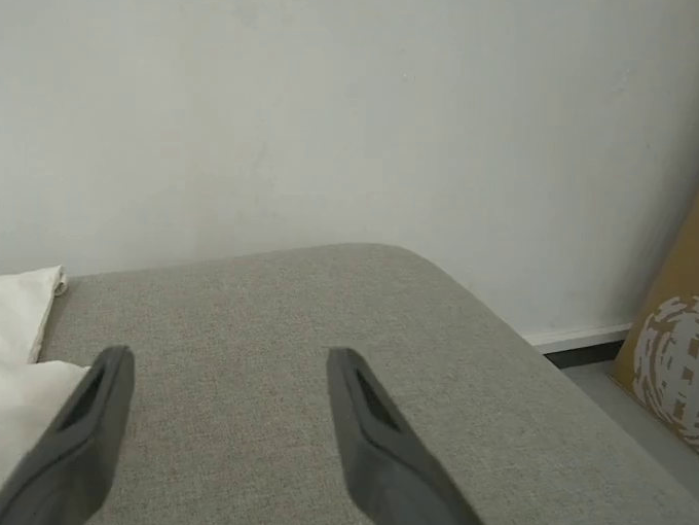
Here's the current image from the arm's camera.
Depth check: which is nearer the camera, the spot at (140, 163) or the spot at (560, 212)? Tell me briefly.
Going with the spot at (140, 163).
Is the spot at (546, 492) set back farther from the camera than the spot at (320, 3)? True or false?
False
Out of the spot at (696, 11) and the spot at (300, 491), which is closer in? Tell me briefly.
Looks like the spot at (300, 491).
